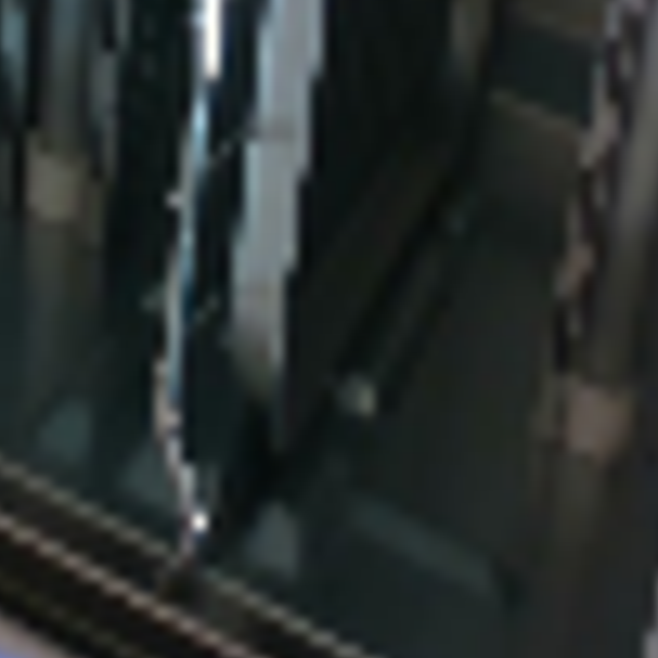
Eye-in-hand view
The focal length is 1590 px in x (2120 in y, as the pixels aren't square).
The depth of pixel (432, 251) is 0.44 meters.
Relative to the camera, pixel (380, 483) sits at a depth of 0.35 meters.
For pixel (58, 651) versus pixel (432, 45), closer to the camera is pixel (58, 651).
The camera sees pixel (458, 638) at a depth of 0.32 meters.
